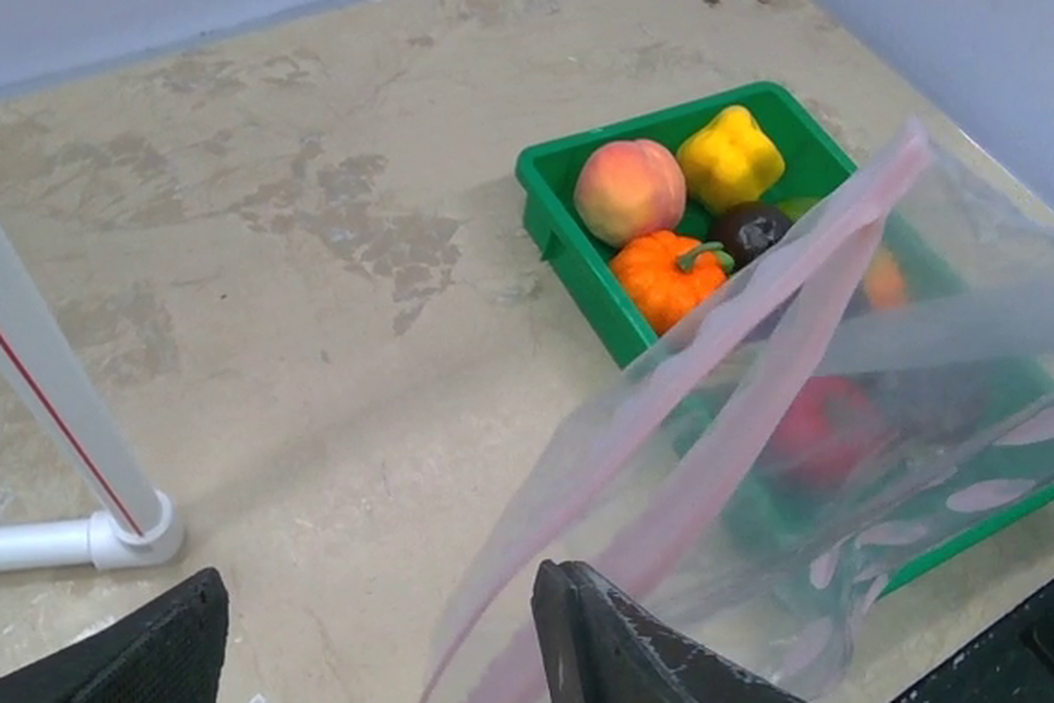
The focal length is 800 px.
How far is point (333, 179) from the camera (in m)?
0.618
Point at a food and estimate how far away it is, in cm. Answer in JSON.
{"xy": [672, 274], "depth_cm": 53.4}
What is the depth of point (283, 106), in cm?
65.0
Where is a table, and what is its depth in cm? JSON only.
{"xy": [290, 362], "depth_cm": 53.8}
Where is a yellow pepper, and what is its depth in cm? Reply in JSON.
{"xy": [730, 154], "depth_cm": 56.2}
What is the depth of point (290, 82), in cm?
66.5
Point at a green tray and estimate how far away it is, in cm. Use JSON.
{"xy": [560, 178], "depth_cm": 58.9}
